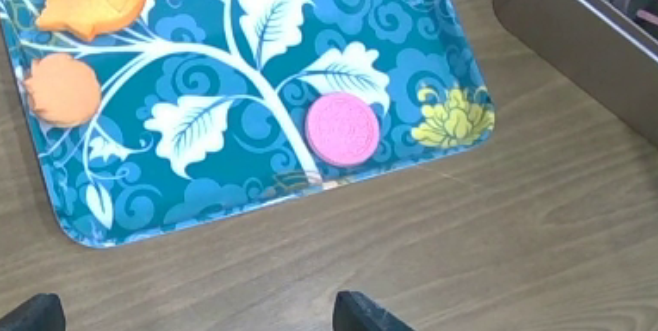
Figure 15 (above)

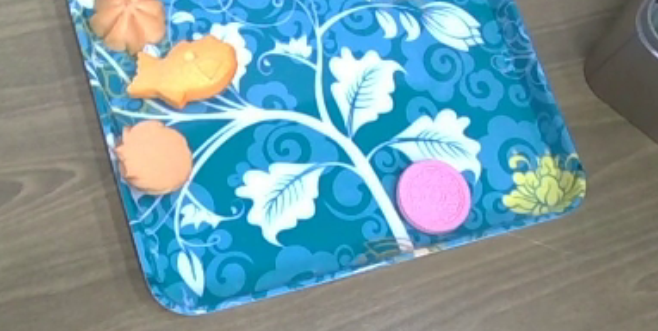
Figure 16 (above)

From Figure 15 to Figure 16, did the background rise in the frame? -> no
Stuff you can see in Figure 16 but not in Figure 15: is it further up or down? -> up
